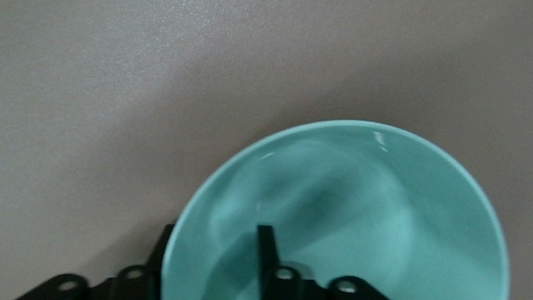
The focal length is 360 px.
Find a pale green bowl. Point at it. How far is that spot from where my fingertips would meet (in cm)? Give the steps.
Where the fingertips would meet: at (219, 245), depth ≈ 16.4 cm
Pale green bowl: at (362, 199), depth ≈ 15.6 cm
Ahead = object depth − fingertip depth = 15.6 − 16.4 = -0.8 cm
Right of the fingertips ≈ 6.3 cm
Down from the fingertips ≈ -2.3 cm
Total distance = √(ahead² + right² + down²) = √((-0.8)² + 6.3² + (-2.3)²) = 6.8 cm
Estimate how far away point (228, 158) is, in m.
0.152
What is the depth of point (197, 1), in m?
0.142
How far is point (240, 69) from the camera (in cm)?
14.6
